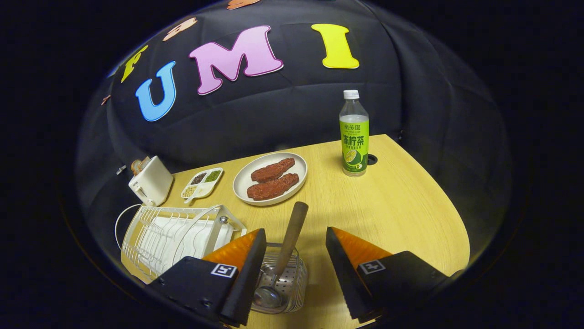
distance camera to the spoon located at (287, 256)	11.9 cm
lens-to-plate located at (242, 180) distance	41.5 cm
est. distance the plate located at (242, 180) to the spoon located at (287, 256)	33.4 cm
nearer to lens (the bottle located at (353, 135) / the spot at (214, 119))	The bottle located at (353, 135)
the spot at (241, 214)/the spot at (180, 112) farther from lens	The spot at (180, 112)
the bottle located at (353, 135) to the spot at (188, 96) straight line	64.3 cm
